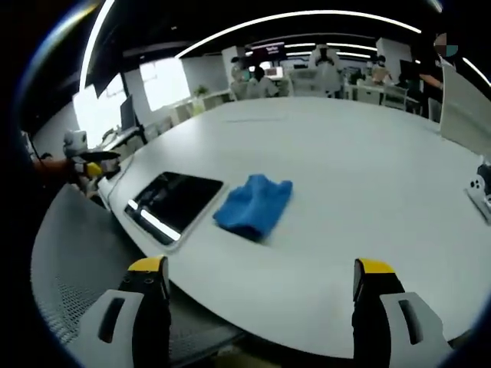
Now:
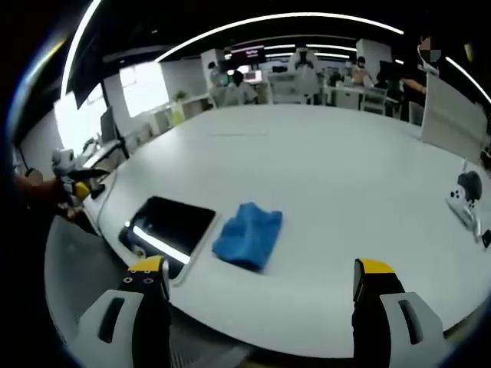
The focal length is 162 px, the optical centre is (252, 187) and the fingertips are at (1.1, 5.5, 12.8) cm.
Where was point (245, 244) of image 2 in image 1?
[250, 210]
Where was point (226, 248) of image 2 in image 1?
[229, 215]
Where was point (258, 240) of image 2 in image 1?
[264, 207]
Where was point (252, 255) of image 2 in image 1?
[255, 221]
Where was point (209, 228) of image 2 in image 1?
[214, 198]
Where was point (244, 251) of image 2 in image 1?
[247, 218]
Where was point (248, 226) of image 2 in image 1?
[254, 194]
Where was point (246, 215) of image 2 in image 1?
[255, 184]
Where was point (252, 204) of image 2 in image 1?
[261, 175]
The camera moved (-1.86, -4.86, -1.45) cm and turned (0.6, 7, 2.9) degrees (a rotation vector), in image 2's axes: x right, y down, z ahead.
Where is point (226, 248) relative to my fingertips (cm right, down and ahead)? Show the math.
Match in image 1: (229, 215)
Lens distortion: too large to triangulate
Estimated depth ~ 23.6 cm
Right of the camera ~ -4.1 cm
Down from the camera ~ 9.5 cm
From the fingertips = (right, down, depth) - fingertips = (-4.1, 9.5, 23.6) - (1.1, 5.5, 12.8) = (-5.2, 4.0, 10.8) cm
Between the fingers? no
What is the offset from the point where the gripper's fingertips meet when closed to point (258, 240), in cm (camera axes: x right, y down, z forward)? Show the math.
Match in image 1: (264, 207)
Lens distortion: too large to triangulate
Estimated depth ~ 23.1 cm
Right of the camera ~ 0.9 cm
Down from the camera ~ 7.9 cm
From the fingertips = (right, down, depth) - fingertips = (0.9, 7.9, 23.1) - (1.1, 5.5, 12.8) = (-0.2, 2.4, 10.3) cm
Between the fingers? no
